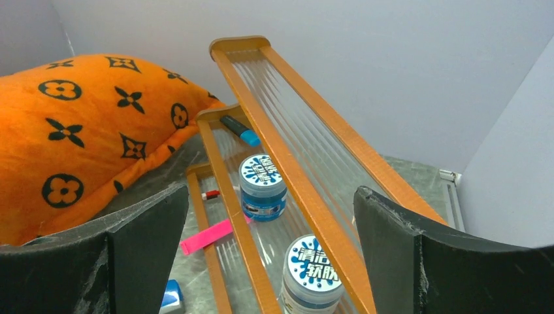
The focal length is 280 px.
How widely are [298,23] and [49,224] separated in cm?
59.2

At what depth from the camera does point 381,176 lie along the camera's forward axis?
0.868 ft

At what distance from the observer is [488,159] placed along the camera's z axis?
618 millimetres

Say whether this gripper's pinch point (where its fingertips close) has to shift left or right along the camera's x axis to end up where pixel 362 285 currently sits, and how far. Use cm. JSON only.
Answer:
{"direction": "right", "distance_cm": 6.1}

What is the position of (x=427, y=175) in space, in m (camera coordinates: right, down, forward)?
(0.366, 0.050, 0.708)

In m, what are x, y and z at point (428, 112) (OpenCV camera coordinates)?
(0.339, -0.101, 0.654)

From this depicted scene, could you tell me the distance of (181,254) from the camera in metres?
0.509

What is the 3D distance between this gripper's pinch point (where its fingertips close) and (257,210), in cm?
22.8

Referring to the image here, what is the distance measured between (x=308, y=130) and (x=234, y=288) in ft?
0.999

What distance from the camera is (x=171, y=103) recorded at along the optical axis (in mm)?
584

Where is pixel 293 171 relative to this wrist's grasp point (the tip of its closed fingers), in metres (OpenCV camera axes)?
(0.016, -0.003, 0.124)

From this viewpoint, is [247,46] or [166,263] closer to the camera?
[166,263]

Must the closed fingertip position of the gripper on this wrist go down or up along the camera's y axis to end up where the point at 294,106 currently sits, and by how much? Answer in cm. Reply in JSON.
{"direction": "up", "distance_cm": 8.3}

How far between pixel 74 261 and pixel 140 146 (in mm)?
528

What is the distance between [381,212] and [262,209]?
27.2 centimetres

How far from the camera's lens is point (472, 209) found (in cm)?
63.5

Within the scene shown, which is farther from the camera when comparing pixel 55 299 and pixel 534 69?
pixel 534 69

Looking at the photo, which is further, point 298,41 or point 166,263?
point 298,41

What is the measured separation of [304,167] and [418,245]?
0.675 feet

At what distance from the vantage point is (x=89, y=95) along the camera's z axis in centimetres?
49.8

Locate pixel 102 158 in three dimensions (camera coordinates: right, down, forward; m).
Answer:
(-0.311, 0.005, 0.489)

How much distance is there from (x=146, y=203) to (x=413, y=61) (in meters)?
0.626

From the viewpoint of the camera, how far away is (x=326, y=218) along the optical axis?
235mm

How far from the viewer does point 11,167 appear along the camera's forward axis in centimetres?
38.7

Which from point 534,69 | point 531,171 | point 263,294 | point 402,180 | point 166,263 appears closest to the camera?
point 166,263

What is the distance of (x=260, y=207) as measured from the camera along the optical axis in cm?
36.4

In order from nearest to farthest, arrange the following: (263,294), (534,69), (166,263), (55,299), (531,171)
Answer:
(55,299) → (166,263) → (263,294) → (531,171) → (534,69)
